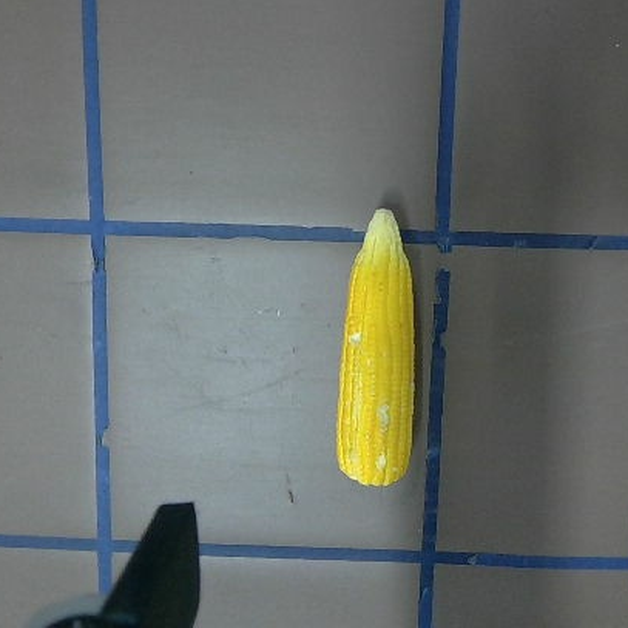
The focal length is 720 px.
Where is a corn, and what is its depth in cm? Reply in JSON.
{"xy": [377, 357], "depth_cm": 45.2}
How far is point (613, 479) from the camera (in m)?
0.515
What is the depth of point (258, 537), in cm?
52.5
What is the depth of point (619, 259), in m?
0.489
